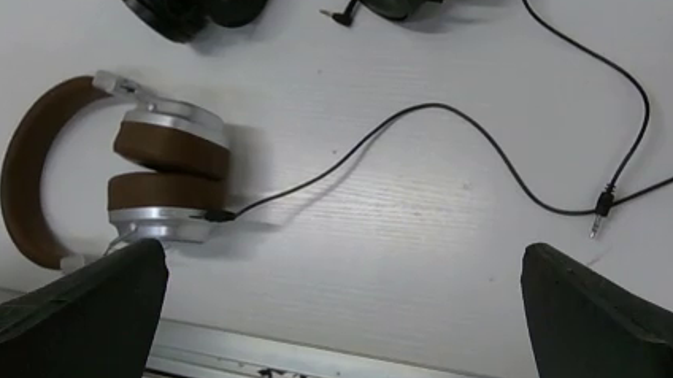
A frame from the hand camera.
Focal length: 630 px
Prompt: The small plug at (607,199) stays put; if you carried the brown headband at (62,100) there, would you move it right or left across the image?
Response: Right.

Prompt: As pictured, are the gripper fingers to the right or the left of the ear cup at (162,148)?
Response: Right.

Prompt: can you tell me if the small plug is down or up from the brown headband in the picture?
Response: Down.

